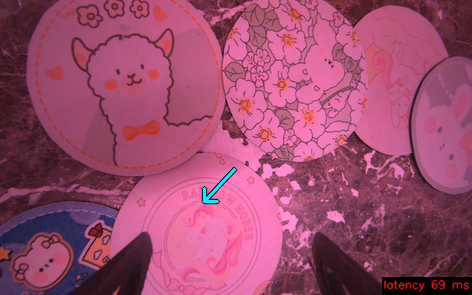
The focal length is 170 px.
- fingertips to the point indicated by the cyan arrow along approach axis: 71mm
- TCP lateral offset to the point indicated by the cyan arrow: Left by 30mm
